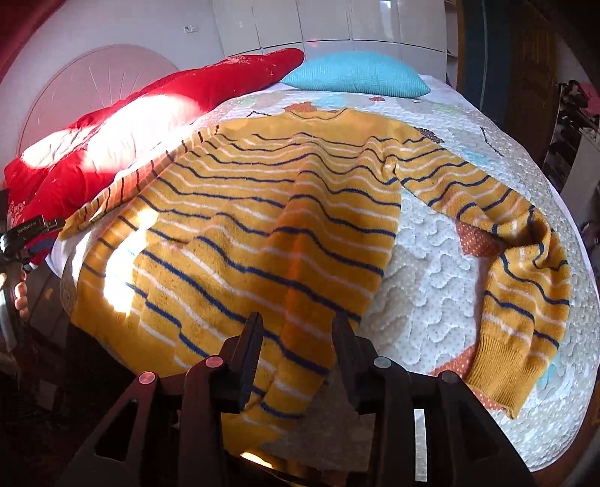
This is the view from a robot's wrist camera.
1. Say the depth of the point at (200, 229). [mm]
234mm
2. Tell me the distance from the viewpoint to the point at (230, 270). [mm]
189mm
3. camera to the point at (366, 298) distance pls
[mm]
163mm
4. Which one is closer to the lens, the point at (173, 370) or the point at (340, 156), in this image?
the point at (173, 370)
